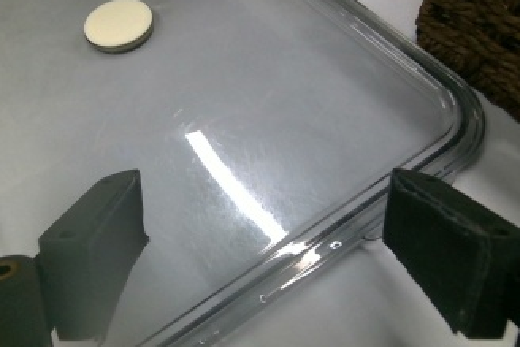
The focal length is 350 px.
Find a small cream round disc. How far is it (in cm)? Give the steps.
Pixel: (119, 22)
Edge pixels: (84, 25), (151, 25)
Apparent size = 151 - 84 = 67 px
Real size ≈ 3.5 cm
Depth = focal length × real size / apparent size = 350 × 3.5 / 67 = 18.3 cm
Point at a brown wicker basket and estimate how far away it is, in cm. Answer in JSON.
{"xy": [492, 21], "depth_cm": 12.3}
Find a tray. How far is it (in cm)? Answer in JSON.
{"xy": [275, 100], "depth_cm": 14.8}
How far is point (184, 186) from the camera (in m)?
0.132
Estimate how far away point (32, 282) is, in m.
0.059
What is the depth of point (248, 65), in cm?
15.8
